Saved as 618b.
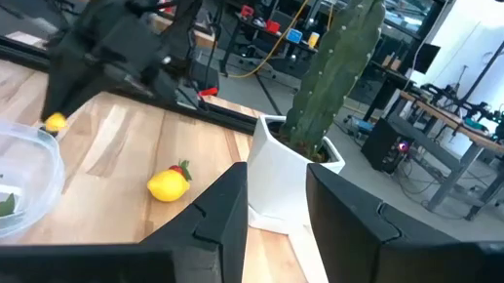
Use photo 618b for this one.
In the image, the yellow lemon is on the left.
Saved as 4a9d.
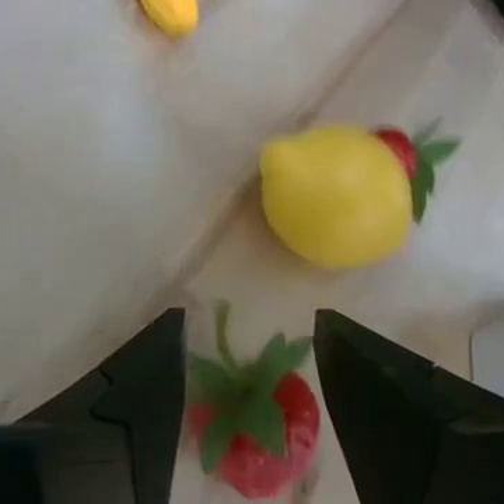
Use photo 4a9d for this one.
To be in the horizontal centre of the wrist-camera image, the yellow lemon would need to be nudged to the left.
